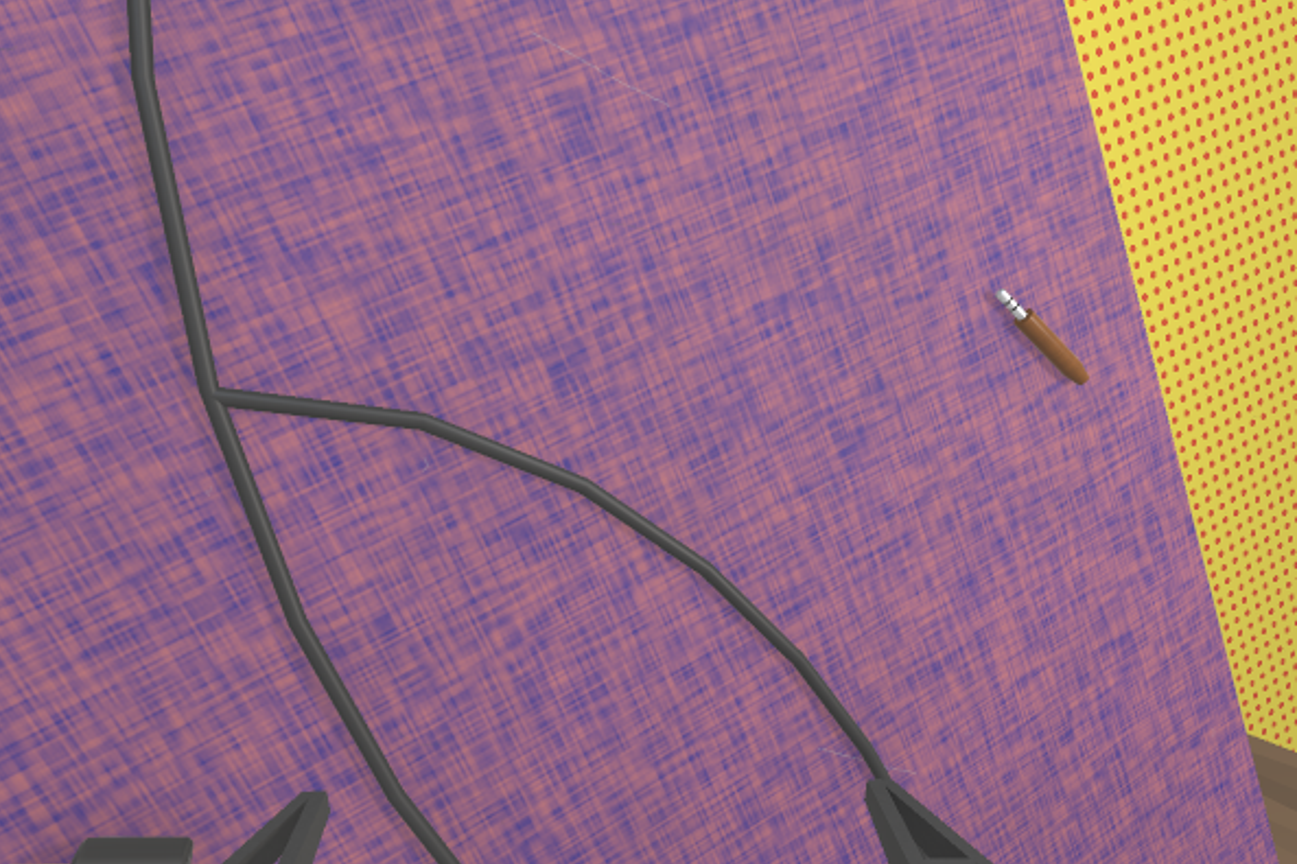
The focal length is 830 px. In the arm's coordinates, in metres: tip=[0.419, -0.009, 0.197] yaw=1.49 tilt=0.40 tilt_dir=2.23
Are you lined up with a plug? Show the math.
Plug: pixel (1044, 340)
Going straight down, the gripper lands at: (471, 597)
Offset right in the image ≈ 0.208 m
Offset up in the image ≈ 0.076 m
Image right, in the arm's axes = (cos(yaw), sin(yaw)) = (cos(1.49), sin(1.49)) = (0.081, 0.997)
Image up, in the arm's axes = (-sin(yaw), cos(yaw)) = (-0.997, 0.081)
Move = offset right × image right + offset up × image up = 0.208 × (0.081, 0.997) + 0.076 × (-0.997, 0.081) = (-0.059, 0.214) m
New position = tip + move = (0.419, -0.009) + (-0.059, 0.214) = (0.360, 0.205) m
Length of the move = √((-0.059)² + 0.214²) = 0.222 m
Lined up (within 0.02 m)? 0.222 ≥ 0.02, so no
